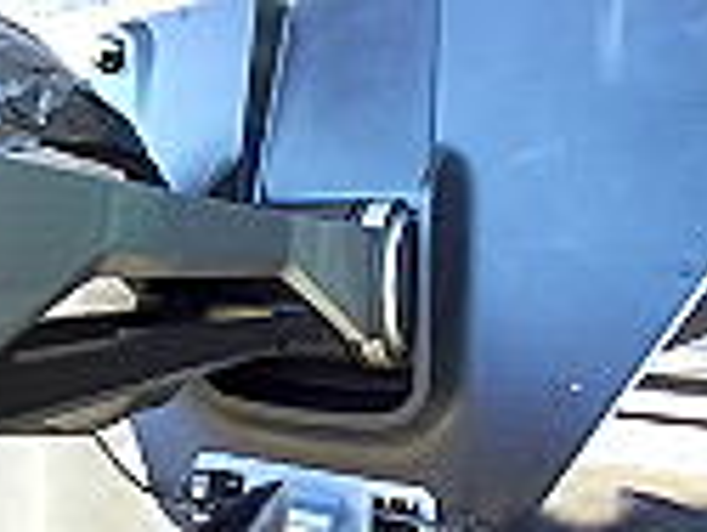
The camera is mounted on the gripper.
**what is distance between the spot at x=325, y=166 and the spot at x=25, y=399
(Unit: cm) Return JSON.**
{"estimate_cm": 37.6}

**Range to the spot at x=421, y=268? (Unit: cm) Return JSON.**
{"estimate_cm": 36.4}

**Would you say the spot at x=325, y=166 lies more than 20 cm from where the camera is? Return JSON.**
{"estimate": true}

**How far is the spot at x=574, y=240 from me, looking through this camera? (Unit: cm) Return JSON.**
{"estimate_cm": 36.8}

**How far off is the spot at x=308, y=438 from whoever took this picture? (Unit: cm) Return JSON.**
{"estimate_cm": 42.5}

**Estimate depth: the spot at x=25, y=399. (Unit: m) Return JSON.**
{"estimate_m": 0.148}

